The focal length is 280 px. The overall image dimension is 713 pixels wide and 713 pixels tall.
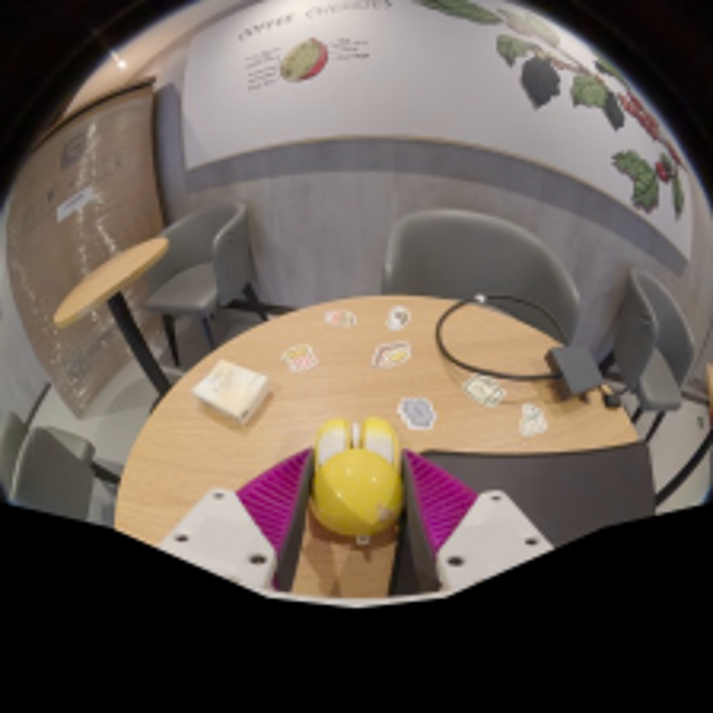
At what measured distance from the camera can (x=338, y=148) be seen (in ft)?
3.08

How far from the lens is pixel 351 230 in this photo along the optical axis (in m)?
1.21

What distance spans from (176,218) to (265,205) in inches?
30.28

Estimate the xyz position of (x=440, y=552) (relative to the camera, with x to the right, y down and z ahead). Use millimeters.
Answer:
(25, 58, 64)

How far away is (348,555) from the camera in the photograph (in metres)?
0.15

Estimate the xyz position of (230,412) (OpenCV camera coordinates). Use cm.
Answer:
(-10.8, 4.9, 21.9)

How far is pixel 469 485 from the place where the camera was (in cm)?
17.9

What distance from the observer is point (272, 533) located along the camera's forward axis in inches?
2.93

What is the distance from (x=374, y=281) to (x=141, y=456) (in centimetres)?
129.8

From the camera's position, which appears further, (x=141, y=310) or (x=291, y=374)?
(x=141, y=310)

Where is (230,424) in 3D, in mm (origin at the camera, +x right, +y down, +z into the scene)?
(-114, 63, 229)

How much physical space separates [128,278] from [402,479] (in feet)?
2.74

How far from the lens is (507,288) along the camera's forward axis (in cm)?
87.8

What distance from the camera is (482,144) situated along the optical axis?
75.4cm

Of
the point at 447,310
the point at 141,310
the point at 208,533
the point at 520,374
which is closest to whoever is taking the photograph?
the point at 208,533

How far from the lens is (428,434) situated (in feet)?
0.72

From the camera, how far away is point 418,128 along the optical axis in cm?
78.9

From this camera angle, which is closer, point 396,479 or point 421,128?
point 396,479

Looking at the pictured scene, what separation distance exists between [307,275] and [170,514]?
55.66 inches

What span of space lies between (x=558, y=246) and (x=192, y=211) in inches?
79.01

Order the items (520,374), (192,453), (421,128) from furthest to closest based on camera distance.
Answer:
(421,128) > (520,374) > (192,453)

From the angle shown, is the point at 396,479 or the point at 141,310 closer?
the point at 396,479

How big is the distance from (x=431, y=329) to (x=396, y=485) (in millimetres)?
226
